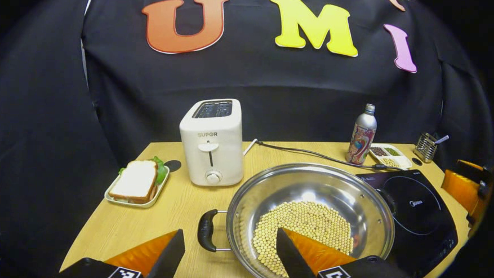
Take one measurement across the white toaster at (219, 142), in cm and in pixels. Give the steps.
Physical size ≈ 10.8 cm
Edge pixels: (183, 144), (242, 141)
Apparent size = sqrt((242 - 183)^2 + (144 - 141)^2) = 59 px
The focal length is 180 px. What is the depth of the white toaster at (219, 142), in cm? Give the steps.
Distance from the camera = focal length * physical size / apparent size = 180 * 10.8 / 59 = 32.9 cm
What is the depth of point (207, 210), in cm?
32.0
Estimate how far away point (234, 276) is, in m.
0.204
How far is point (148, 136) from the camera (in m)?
0.622
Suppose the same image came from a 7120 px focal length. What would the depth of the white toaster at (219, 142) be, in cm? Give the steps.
Distance from the camera = focal length * physical size / apparent size = 7120 * 10.8 / 59 = 1303.3 cm
